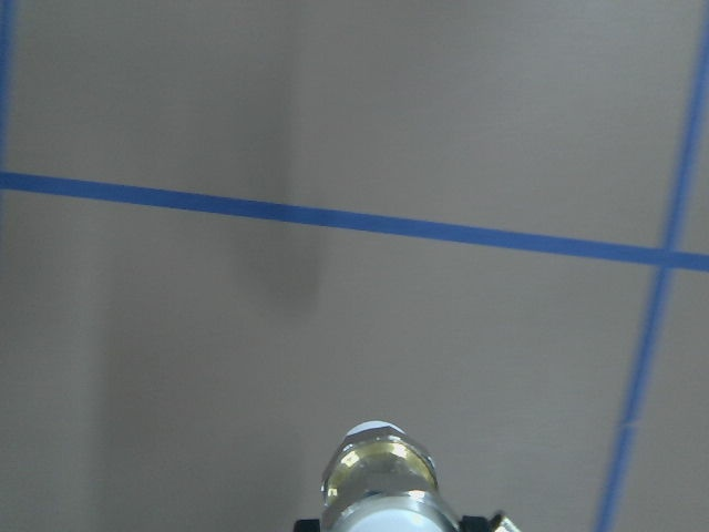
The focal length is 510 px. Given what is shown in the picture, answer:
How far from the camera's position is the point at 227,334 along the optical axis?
1.014 feet

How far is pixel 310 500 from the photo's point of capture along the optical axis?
1.058 feet

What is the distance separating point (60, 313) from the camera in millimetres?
307

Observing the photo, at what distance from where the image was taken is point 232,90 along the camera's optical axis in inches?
11.50

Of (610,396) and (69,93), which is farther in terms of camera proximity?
(610,396)

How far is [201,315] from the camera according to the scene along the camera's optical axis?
0.31m

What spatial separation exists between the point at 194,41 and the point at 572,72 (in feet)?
0.70

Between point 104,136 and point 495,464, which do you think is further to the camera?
point 495,464

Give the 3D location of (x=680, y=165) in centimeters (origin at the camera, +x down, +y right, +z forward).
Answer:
(-6.0, 19.1, 30.0)

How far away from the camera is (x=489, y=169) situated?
0.30 m

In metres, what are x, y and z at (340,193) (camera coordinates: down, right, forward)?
(-0.043, -0.008, 0.300)

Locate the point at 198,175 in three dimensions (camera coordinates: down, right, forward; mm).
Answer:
(-53, -90, 298)

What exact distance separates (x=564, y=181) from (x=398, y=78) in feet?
0.37

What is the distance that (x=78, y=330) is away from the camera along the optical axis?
1.011 ft

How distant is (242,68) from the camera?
0.29 m

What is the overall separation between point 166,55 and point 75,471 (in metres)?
0.26

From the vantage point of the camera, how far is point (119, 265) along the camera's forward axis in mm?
304

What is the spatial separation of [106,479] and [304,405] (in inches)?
5.21

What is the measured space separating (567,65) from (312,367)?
229 millimetres

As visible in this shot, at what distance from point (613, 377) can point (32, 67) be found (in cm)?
38.6
